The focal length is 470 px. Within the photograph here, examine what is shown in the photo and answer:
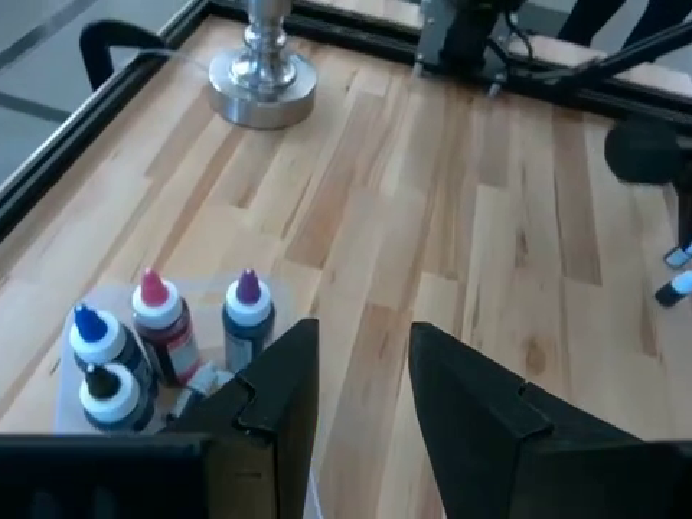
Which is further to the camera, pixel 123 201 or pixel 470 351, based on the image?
pixel 123 201

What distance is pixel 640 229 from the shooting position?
0.54 metres

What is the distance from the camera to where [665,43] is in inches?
22.97

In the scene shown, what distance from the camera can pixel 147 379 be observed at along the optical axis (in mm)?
298

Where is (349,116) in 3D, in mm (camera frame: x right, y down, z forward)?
(4, -179, 584)

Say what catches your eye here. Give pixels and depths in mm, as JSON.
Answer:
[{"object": "tub", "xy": [68, 397], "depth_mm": 331}]

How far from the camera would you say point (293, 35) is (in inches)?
26.73

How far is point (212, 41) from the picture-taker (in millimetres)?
643

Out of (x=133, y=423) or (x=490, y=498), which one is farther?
(x=133, y=423)

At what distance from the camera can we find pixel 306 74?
56.0 cm

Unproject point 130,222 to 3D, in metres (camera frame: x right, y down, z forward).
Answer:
(-0.204, -0.035, 0.434)

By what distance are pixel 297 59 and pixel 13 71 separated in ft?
6.13

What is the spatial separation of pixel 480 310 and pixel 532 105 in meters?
0.38

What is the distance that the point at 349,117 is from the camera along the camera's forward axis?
1.909 ft

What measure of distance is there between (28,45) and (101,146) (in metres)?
2.01

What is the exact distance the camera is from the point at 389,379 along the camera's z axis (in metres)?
0.38

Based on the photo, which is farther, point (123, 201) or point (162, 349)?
point (123, 201)
